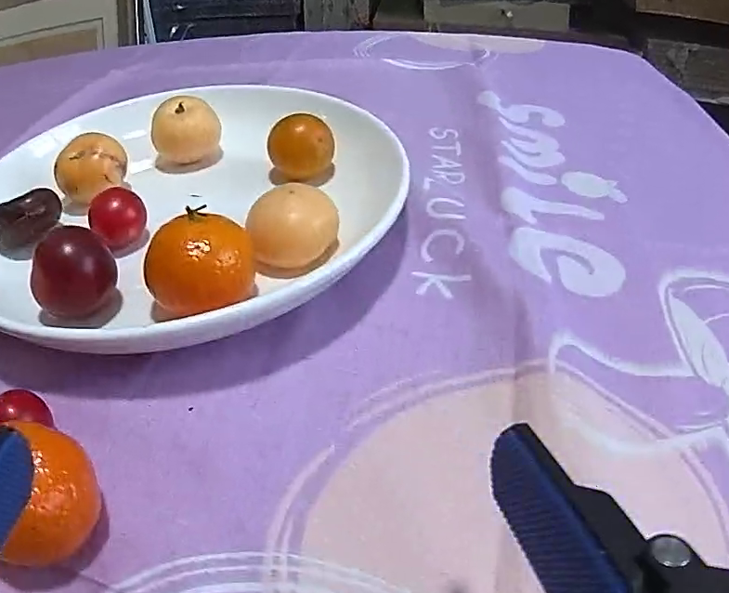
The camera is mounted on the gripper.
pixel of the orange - (57, 504)
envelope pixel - No envelope in this image
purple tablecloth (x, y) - (549, 406)
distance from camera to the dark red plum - 0.22 m
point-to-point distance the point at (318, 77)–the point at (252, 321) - 0.35 m
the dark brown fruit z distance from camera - 0.26 m
